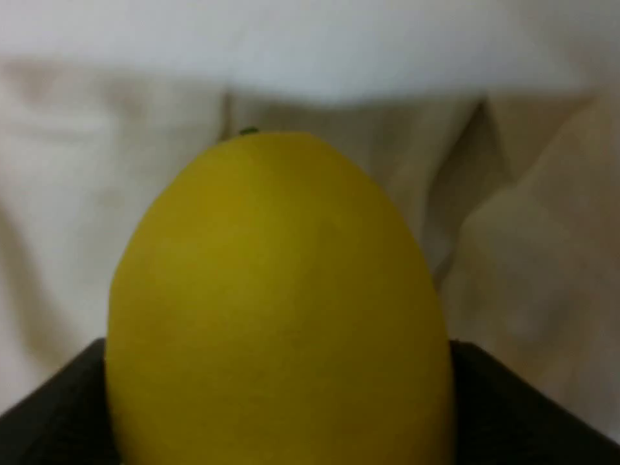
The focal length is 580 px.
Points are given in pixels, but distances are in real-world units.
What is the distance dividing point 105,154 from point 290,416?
0.271ft

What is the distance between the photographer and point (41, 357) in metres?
0.14

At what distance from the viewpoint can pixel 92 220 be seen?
0.448 ft

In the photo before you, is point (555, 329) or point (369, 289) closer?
point (369, 289)

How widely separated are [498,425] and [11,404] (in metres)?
0.11

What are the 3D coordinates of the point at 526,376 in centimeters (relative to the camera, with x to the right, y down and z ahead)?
(4.5, 3.0, 12.6)

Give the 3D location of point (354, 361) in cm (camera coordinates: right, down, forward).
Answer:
(0.6, 1.8, 8.3)

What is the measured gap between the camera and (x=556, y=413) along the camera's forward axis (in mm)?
89

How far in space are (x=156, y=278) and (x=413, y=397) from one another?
42 millimetres

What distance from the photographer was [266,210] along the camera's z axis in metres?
0.09

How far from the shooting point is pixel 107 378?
0.10 m

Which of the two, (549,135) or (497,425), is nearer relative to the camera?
(497,425)

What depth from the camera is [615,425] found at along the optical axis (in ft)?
0.37

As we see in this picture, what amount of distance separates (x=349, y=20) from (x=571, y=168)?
57mm

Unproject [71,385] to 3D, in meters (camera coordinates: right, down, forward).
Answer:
(-0.039, 0.025, 0.092)

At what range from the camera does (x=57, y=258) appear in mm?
137

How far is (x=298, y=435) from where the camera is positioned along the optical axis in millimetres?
80

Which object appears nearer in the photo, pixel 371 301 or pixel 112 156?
pixel 371 301

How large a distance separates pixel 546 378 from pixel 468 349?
0.88 inches

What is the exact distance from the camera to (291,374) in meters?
0.08
